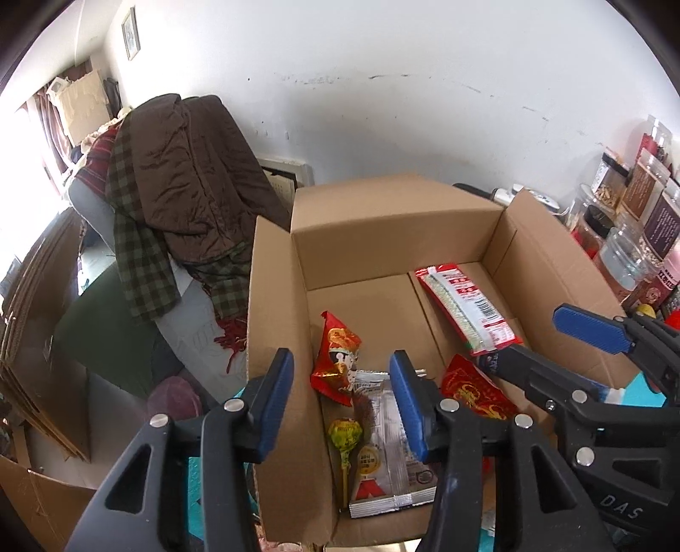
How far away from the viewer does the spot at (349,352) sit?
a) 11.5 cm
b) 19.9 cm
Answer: b
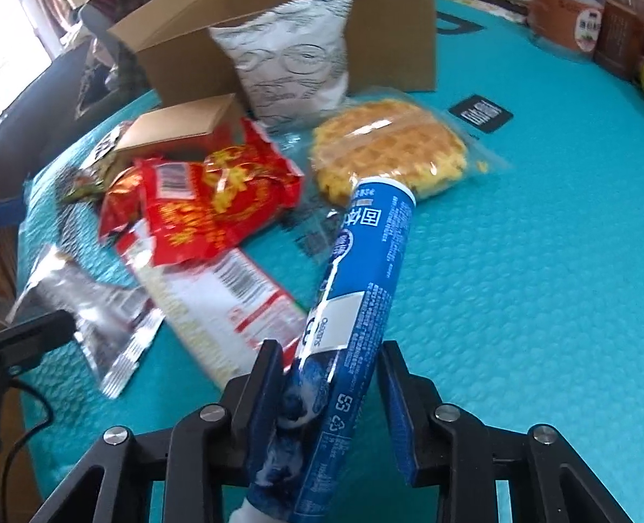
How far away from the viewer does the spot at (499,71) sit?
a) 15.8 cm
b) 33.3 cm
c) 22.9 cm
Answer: c
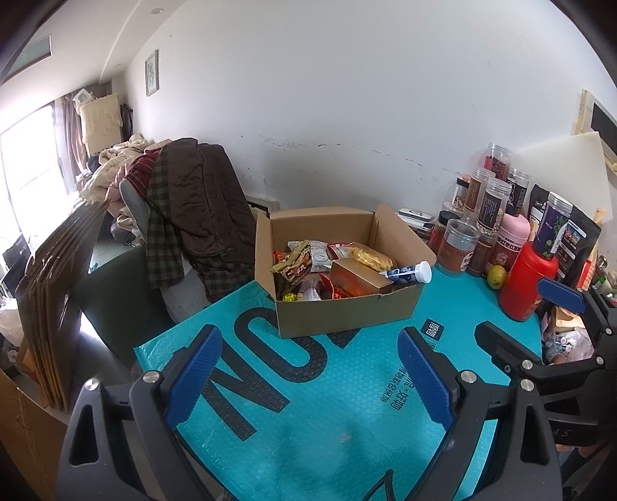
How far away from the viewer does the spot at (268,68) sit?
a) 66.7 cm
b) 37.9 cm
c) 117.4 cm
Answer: a
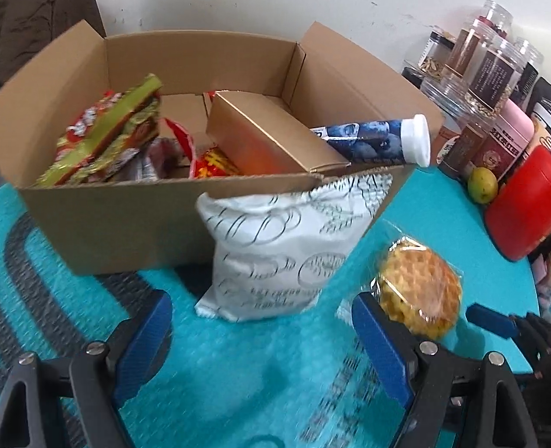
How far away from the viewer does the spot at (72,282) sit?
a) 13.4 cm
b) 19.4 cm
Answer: a
